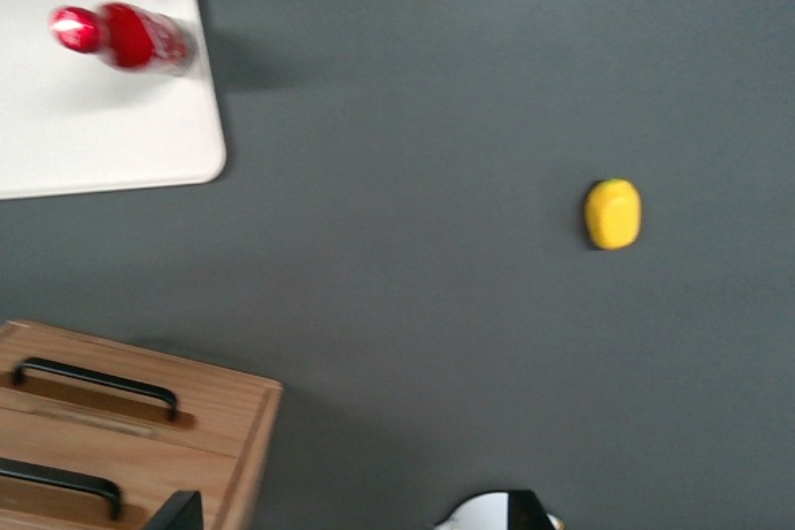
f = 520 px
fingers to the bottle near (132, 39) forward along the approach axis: 269 millimeters.
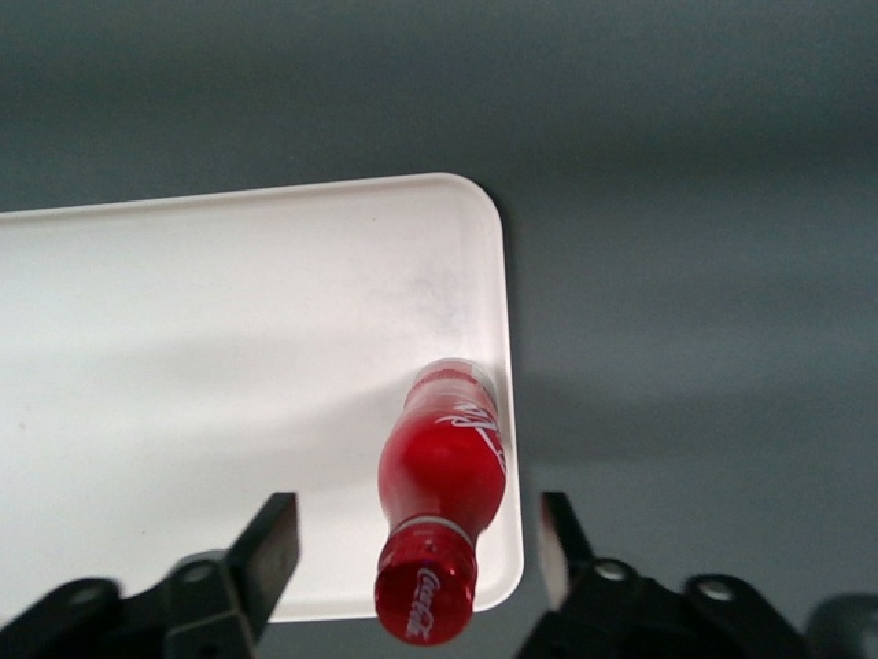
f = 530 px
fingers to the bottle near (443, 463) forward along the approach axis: 31 millimeters.
